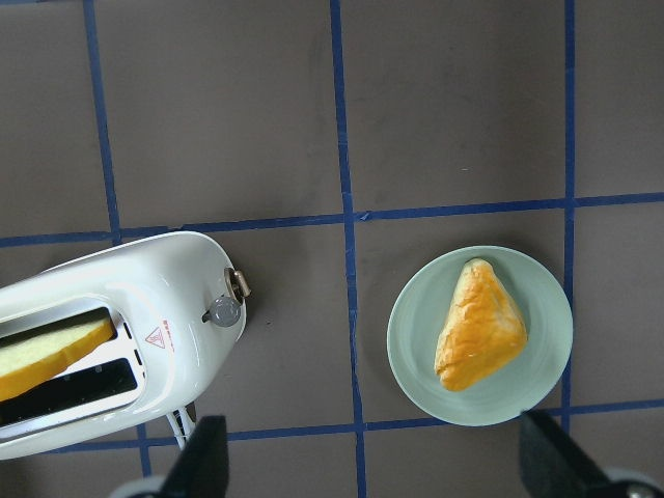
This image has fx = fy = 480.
(1) Give the depth of pixel <372, 445> relative to the camera. In meters, please.
Solution: 0.555
(2) Pixel <154, 219> — depth, in meters?
Solution: 0.507
(3) What distance separates pixel <372, 445> from pixel <550, 272>, in meters?
Solution: 0.282
(4) So how far is pixel <113, 122> from pixel <154, 219>, in meters?
Solution: 0.105
(5) Determine whether pixel <537, 331> is positioned at a distance of less than 0.4 meters from the camera. Write 1 for yes and 0 for no.
Solution: 0
(6) Find the distance between pixel <313, 438> and pixel <23, 102>. In meters, please.
Solution: 0.474
(7) Looking at this photo, what's the depth of pixel <313, 438>, in meters?
Solution: 0.552
